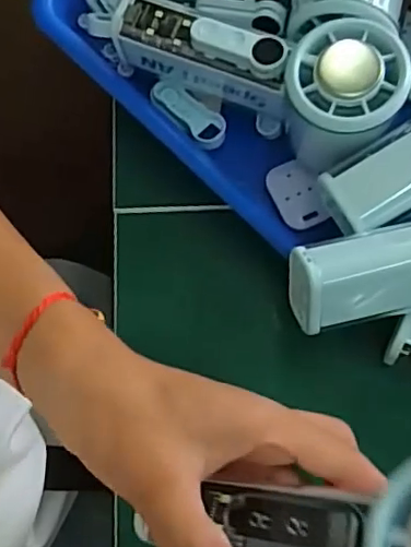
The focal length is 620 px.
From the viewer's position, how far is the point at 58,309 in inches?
9.95

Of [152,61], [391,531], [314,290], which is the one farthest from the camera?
[152,61]

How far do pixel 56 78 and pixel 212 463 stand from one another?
0.546 meters

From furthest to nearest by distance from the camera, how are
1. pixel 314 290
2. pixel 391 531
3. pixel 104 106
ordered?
1. pixel 104 106
2. pixel 314 290
3. pixel 391 531

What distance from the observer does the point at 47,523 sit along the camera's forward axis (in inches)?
13.13

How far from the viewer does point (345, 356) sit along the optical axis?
33.2 cm

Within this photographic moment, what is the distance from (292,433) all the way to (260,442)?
0.014 m

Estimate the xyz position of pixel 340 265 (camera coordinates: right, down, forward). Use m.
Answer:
(0.061, -0.002, 0.282)

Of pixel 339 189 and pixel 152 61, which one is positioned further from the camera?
pixel 152 61

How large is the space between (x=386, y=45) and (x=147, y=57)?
4.89 inches

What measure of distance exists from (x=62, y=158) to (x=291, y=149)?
0.442 metres

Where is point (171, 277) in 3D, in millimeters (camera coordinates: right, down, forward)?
(-21, 4, 381)

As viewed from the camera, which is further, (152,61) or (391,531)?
(152,61)

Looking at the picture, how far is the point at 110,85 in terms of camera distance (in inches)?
14.04

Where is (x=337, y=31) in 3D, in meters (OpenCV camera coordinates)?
(0.063, -0.115, 0.311)

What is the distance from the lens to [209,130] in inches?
14.43

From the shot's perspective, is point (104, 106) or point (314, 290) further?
point (104, 106)

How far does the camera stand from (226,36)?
32.4 cm

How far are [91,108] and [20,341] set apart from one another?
1.588 ft

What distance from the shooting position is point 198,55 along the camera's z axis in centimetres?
33.1

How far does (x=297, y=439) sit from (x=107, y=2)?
0.291 meters

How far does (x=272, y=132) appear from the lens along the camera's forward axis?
14.32 inches

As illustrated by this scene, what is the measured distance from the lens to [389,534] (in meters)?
0.176
